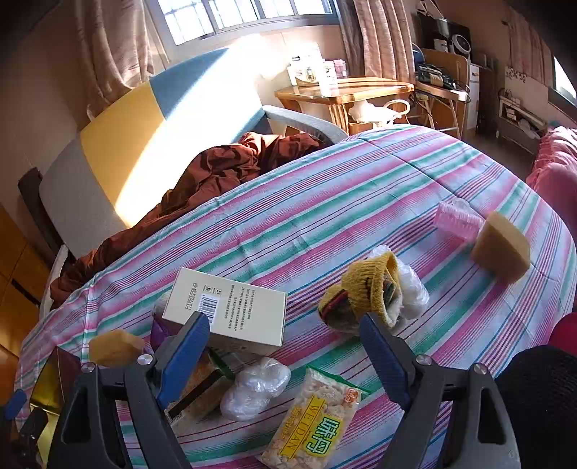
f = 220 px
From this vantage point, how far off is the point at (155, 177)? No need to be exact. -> 77 centimetres
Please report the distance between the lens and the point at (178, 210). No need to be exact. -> 43 centimetres
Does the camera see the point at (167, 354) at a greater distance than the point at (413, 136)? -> no
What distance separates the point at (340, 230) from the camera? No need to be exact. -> 28 centimetres
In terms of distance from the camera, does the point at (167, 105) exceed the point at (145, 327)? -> yes
